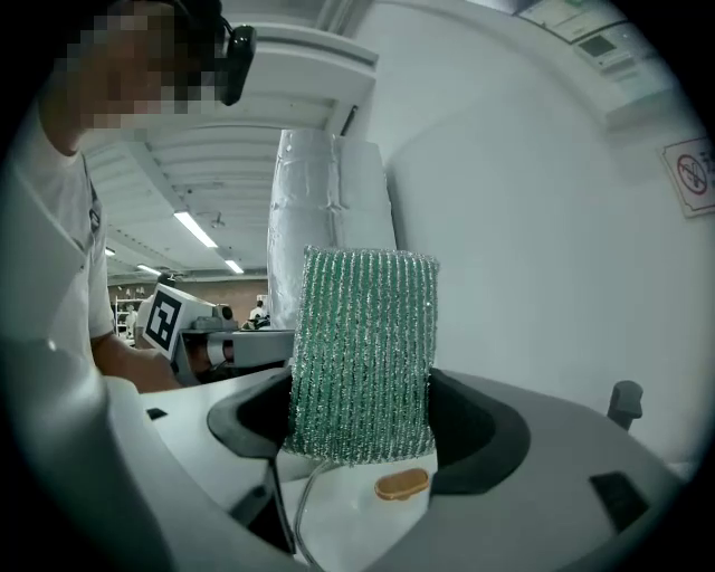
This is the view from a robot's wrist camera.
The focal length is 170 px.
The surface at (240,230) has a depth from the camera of 101.9 inches.
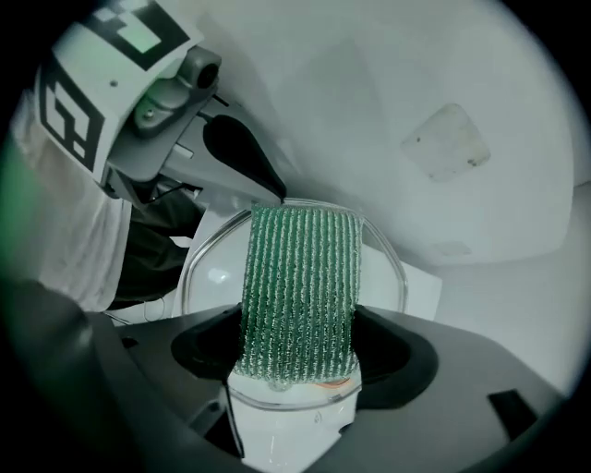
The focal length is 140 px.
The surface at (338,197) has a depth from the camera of 7.3 inches.
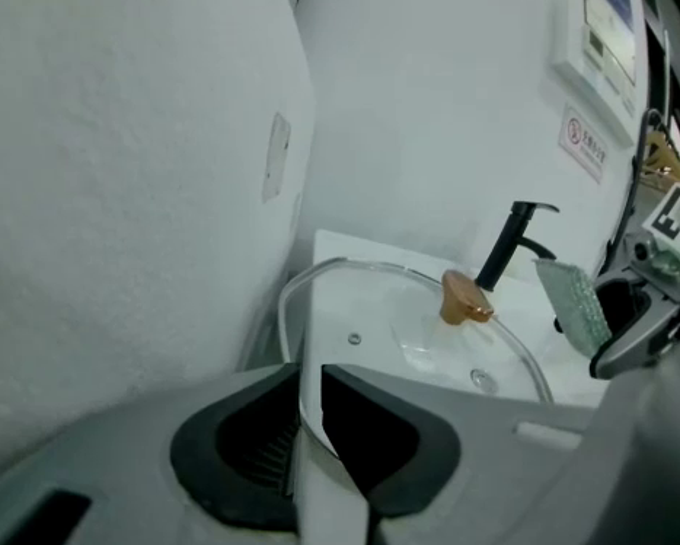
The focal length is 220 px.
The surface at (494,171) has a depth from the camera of 15.5 inches.
